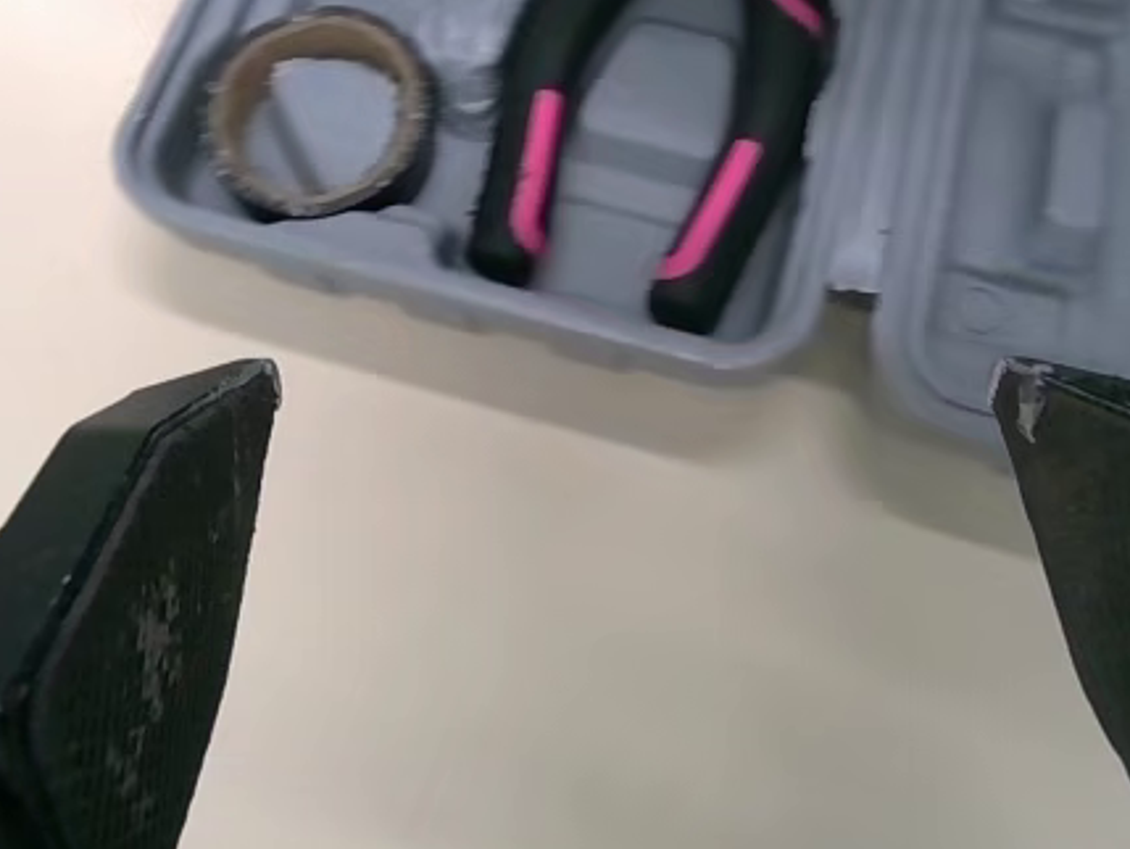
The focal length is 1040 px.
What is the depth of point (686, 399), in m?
0.176
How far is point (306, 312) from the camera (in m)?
0.184
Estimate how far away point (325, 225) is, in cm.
16.8
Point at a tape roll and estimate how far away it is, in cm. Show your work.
Pixel: (248, 64)
Edge pixels: (203, 131), (435, 96)
Apparent size = √((435 - 203)² + (131 - 96)²) = 235 px
True size ≈ 4.0 cm
Distance = focal length × true size / apparent size = 1040 × 4.0 / 235 = 17.7 cm
